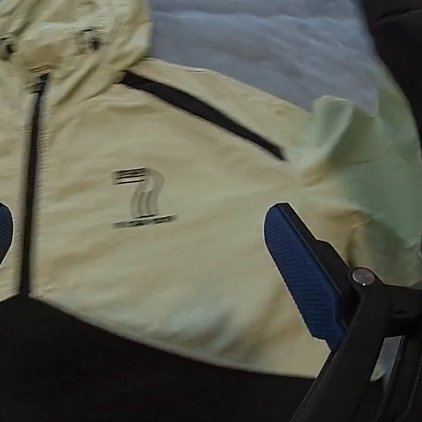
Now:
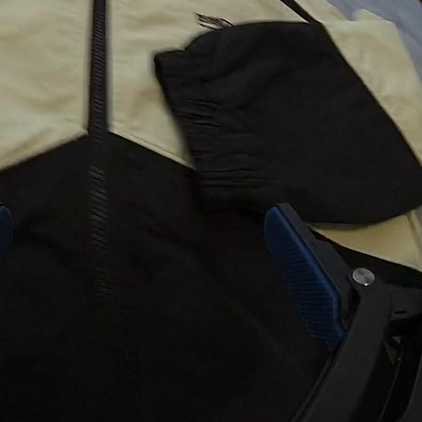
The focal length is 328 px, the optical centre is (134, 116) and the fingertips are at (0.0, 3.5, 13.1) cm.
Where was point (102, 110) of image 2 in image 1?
[27, 279]
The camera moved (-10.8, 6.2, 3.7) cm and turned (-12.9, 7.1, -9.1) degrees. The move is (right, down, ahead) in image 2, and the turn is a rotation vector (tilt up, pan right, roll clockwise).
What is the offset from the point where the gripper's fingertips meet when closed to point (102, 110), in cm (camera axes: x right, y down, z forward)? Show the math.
Same point in image 1: (27, 279)
Lens distortion: too large to triangulate
Estimated depth ≈ 19.5 cm
Right of the camera = (x - centre x) · depth / focal length = (102 - 134) · 19.5 / 328 = -1.9 cm
Down from the camera = (y - centre y) · depth / focal length = (110 - 116) · 19.5 / 328 = -0.4 cm
From the fingertips = (right, down, depth) - fingertips = (-1.9, -0.4, 19.5) - (0.0, 3.5, 13.1) = (-1.9, -3.9, 6.4) cm
If I closed now, would that point be between the fingertips? no
